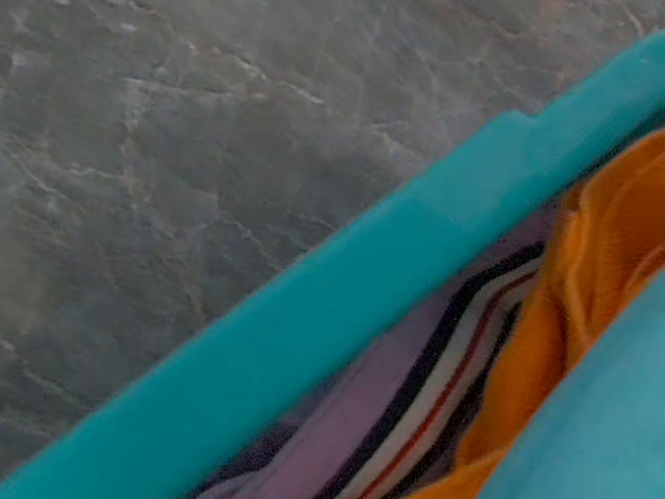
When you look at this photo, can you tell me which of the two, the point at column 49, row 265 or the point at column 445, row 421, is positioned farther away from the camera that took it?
Checking the point at column 49, row 265 against the point at column 445, row 421, the farther from the camera turns out to be the point at column 49, row 265.
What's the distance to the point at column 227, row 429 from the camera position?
Seen from the camera, the point at column 227, row 429 lies at a depth of 103 mm.
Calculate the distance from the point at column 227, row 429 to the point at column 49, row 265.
The vector from the point at column 227, row 429 to the point at column 49, row 265 has a length of 110 mm.
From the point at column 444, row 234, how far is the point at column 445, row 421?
Between the point at column 444, row 234 and the point at column 445, row 421, the distance is 38 mm.
